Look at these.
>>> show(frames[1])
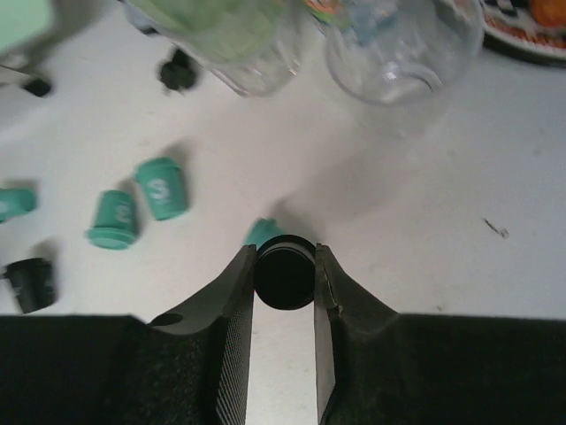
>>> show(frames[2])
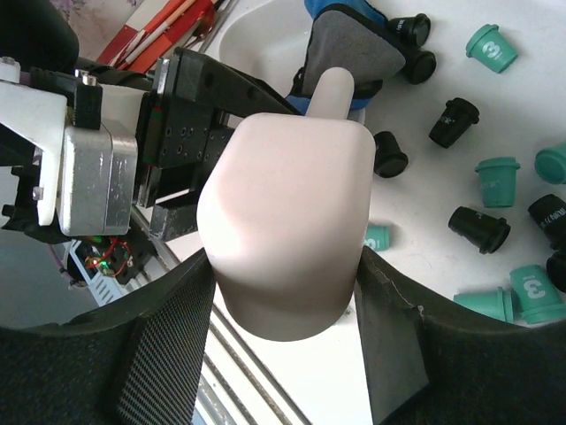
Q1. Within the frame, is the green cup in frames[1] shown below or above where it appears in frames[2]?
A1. Below.

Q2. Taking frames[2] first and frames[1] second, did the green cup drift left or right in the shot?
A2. Left.

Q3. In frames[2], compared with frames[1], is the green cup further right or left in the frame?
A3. Right.

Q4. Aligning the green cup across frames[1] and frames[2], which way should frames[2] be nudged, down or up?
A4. Down.

